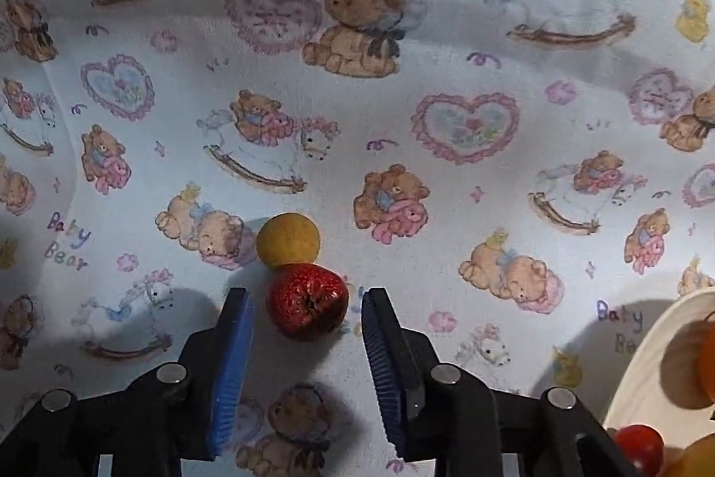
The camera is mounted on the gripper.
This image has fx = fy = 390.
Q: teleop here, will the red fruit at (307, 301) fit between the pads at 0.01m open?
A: nope
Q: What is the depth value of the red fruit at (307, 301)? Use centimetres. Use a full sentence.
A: Along the camera's viewing axis, the red fruit at (307, 301) is 12.4cm out.
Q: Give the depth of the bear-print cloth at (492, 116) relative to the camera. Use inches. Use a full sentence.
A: Along the camera's viewing axis, the bear-print cloth at (492, 116) is 4.6in out.
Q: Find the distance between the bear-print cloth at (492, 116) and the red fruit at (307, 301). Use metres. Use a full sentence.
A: A string stretched from the bear-print cloth at (492, 116) to the red fruit at (307, 301) would measure 0.085m.
